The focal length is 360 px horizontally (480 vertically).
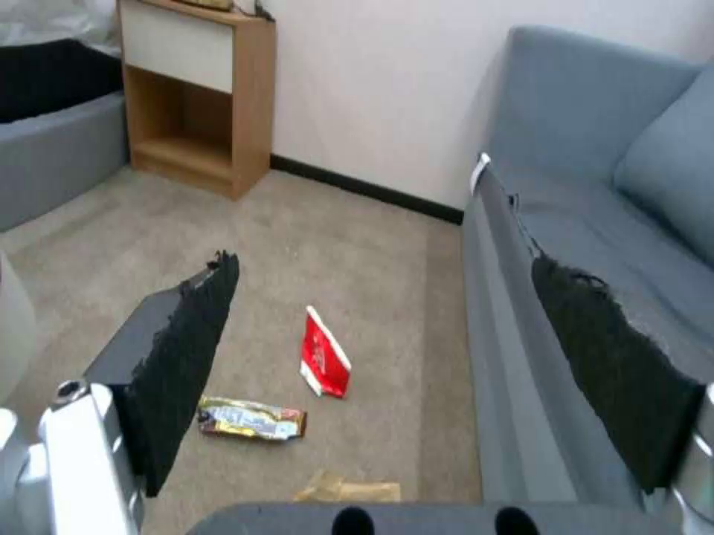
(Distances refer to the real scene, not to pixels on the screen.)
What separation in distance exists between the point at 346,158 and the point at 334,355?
35.09 inches

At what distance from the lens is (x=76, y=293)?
0.802 metres

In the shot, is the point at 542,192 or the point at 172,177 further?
the point at 172,177

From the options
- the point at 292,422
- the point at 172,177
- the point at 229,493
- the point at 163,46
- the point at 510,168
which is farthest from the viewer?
the point at 172,177

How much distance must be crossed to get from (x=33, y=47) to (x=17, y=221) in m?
0.338

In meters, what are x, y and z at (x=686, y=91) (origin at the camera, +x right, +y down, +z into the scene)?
(0.889, -0.360, 0.986)

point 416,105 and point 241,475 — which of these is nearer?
point 241,475

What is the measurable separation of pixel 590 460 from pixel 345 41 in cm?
129.9

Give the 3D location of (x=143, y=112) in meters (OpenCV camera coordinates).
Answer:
(-0.760, -0.412, 1.271)

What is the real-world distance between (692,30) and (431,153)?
0.841 metres

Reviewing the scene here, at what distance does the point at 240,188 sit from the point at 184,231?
27.6cm

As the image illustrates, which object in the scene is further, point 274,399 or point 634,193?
point 634,193

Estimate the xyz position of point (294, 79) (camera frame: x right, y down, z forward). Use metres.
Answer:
(-0.256, -0.558, 1.423)

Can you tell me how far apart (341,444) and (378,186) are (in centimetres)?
97.4

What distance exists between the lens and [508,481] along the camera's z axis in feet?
1.704

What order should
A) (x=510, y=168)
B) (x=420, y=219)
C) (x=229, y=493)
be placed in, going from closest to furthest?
(x=229, y=493) → (x=510, y=168) → (x=420, y=219)

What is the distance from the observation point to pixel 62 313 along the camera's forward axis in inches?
29.67

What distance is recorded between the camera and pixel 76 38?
40.27 inches

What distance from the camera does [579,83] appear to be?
1.117 metres

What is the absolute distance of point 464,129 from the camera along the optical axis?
1.370m

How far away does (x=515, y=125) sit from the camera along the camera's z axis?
119.4 cm

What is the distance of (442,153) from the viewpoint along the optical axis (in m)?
1.413

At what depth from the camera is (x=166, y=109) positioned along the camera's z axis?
1378mm
